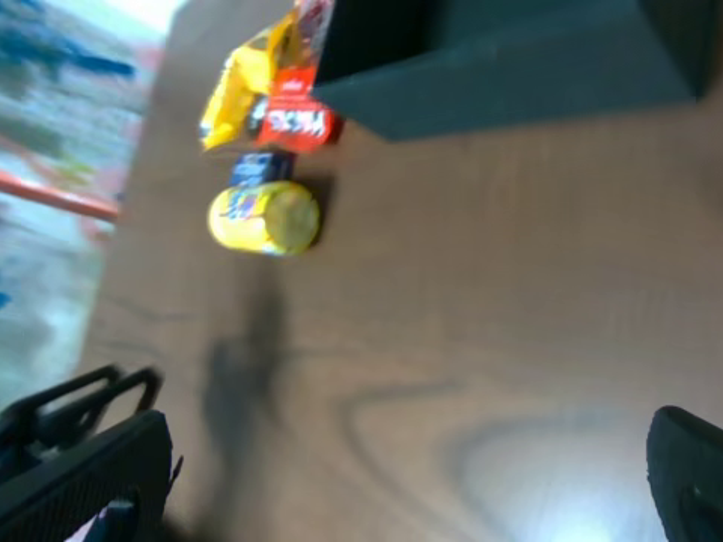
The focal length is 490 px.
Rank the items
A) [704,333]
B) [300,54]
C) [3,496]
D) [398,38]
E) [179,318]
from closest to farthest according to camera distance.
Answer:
[3,496] → [704,333] → [398,38] → [300,54] → [179,318]

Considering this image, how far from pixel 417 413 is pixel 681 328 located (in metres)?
0.147

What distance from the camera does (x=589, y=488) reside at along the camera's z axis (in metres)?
0.201

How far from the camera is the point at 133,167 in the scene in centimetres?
87.2

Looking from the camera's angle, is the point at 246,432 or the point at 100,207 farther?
the point at 100,207

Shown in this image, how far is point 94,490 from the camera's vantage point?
3.02 inches

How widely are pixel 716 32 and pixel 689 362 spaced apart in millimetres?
144

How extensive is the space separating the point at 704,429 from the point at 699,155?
0.164 meters

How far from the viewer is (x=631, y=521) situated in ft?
0.609

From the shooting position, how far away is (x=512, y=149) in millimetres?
268

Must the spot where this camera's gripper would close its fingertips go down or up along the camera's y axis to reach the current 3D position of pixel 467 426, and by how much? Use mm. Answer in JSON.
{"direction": "down", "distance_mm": 48}

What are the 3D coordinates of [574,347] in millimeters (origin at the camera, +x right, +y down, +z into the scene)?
(99, 35, 218)

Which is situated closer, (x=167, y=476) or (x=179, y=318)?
(x=167, y=476)

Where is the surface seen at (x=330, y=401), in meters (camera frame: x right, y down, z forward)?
(-0.021, 0.090, 0.341)

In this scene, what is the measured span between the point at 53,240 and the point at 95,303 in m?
0.271

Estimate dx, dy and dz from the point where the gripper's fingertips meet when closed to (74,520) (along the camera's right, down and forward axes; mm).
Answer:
(-48, 1, -22)

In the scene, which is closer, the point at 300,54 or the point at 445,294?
the point at 445,294

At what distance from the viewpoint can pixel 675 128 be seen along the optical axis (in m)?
0.203

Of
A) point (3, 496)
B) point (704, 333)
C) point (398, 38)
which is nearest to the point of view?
point (3, 496)

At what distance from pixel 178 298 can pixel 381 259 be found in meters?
0.343

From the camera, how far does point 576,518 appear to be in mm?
202

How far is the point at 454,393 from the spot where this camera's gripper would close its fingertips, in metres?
0.178

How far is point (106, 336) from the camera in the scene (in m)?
0.772

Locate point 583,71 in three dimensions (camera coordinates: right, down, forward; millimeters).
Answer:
(94, -85, 198)

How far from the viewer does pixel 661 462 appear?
87mm

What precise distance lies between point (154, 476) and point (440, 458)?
0.646 feet

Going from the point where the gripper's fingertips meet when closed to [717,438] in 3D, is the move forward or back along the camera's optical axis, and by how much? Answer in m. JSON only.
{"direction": "back", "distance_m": 0.022}
